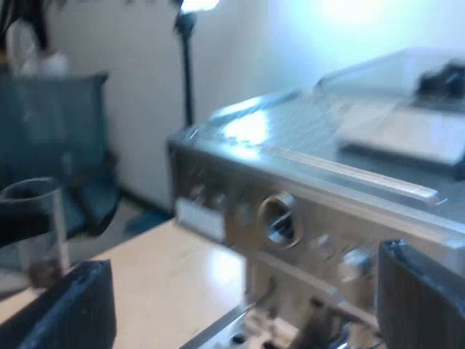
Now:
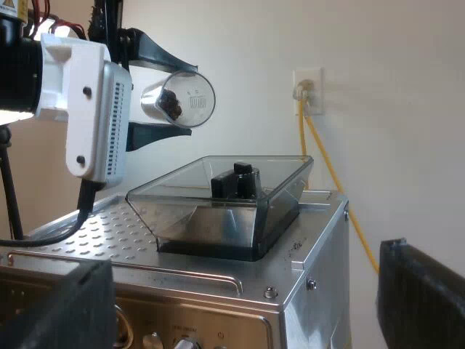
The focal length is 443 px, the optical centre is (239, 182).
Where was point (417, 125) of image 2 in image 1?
out of view
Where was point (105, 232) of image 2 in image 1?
[282, 124]
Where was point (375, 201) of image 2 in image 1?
out of view
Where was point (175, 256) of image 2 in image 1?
[358, 160]
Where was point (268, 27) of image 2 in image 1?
out of view
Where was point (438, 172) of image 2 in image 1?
out of view
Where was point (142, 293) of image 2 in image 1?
[319, 193]
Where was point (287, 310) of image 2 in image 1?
out of view
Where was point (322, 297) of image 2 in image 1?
out of view
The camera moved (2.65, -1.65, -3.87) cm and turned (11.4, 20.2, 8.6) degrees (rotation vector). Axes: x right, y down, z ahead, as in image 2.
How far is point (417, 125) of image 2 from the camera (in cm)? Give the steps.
Same point in image 1: out of view, so can't triangulate
Depth by eye ≈ 111.4 cm
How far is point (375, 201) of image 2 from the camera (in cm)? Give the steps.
Same point in image 1: out of view, so can't triangulate
Depth by eye ≈ 118.6 cm
